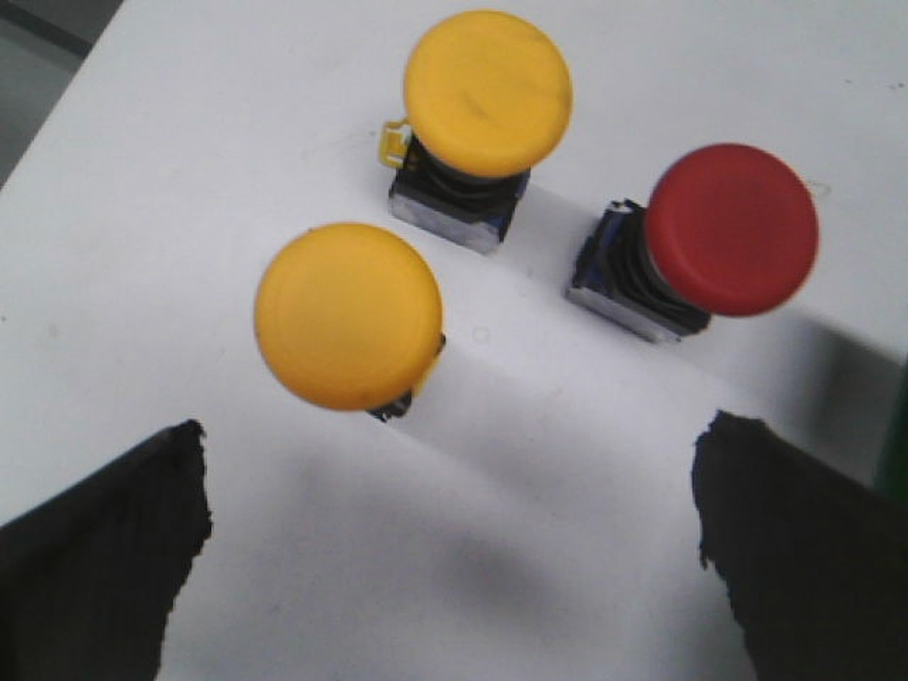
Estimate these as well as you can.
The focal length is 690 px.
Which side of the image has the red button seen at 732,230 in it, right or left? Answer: Right
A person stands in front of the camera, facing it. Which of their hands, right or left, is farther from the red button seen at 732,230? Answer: Right
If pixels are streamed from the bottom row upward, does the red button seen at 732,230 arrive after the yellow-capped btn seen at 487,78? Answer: No
